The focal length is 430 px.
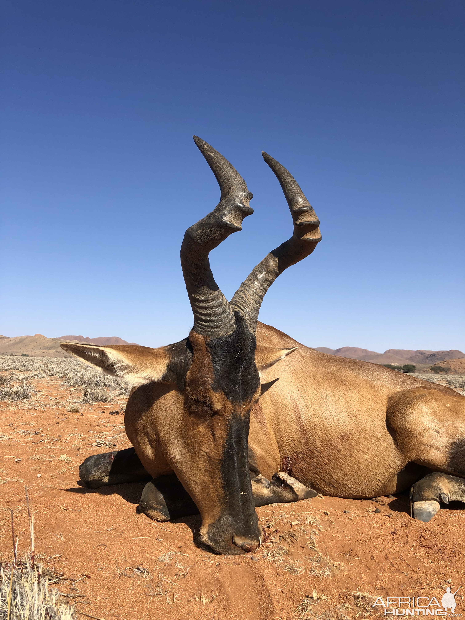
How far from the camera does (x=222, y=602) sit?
279 cm

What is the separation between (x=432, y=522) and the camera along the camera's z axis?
4176 mm

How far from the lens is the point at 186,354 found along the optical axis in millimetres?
3928

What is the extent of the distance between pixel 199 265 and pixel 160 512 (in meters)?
2.32

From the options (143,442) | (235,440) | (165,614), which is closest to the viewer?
(165,614)

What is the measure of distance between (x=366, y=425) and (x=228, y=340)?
90.8 inches

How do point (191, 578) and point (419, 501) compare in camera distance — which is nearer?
point (191, 578)

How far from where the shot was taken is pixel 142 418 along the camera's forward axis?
438cm

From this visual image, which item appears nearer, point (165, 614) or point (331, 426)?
point (165, 614)

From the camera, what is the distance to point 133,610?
2.65 meters

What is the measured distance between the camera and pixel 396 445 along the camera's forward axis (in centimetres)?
491

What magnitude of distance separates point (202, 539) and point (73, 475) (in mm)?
2873

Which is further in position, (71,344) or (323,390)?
(323,390)

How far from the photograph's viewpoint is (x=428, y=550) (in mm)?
3578

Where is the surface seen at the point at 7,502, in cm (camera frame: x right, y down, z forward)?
(-235, 201, 447)

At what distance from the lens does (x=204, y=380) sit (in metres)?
3.68

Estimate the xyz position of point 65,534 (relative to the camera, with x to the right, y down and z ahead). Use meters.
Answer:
(-1.41, 1.90, 3.62)

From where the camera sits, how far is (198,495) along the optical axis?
11.8 ft

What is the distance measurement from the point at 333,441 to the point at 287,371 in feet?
3.27

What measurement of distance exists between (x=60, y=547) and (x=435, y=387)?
4.57 meters

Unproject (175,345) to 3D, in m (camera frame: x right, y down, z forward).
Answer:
(-0.56, 0.34, 4.18)

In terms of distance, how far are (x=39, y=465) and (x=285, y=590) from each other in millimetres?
4362

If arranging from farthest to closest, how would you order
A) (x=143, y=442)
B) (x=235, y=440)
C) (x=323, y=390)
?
(x=323, y=390) → (x=143, y=442) → (x=235, y=440)
